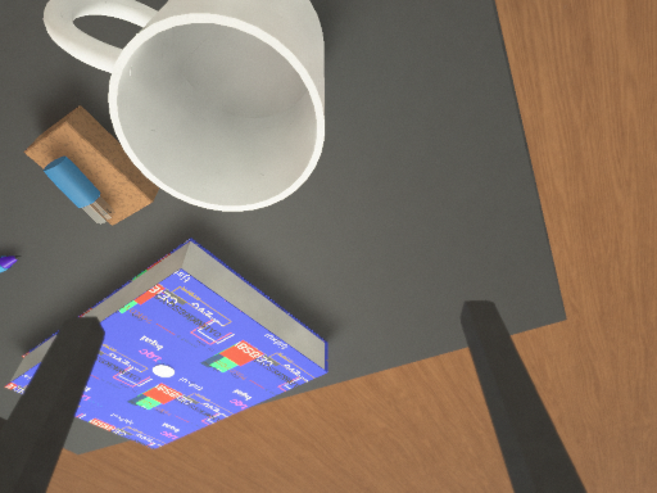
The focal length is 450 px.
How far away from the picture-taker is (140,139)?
19.5cm

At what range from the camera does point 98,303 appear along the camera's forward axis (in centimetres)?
38.7

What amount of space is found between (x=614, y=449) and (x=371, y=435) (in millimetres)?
1265

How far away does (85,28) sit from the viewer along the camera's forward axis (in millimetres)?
241

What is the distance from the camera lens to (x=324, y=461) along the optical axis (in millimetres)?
2369

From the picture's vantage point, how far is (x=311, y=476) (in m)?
2.502

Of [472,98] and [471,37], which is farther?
[472,98]

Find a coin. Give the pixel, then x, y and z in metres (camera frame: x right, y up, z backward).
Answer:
[163,370], at (-0.144, -0.108, -0.395)

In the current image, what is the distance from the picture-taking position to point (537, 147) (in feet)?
3.723

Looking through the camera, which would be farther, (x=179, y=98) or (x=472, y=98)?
(x=472, y=98)

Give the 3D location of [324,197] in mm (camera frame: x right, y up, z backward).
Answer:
(-3, 34, -316)

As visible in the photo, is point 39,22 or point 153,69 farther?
point 39,22

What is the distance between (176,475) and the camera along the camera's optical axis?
2471 mm

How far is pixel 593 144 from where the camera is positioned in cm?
113.2

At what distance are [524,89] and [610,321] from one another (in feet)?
3.324

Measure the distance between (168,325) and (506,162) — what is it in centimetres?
27.6

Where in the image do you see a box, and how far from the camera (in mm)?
(96, 162), 270 mm

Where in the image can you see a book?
(194, 337)

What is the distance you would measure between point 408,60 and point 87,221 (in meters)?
0.247

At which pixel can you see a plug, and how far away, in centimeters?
[78, 189], 26.8 centimeters

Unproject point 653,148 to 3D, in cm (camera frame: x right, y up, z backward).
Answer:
(82.0, 24.7, -114.1)

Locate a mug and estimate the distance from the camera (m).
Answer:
(211, 93), 0.261 m
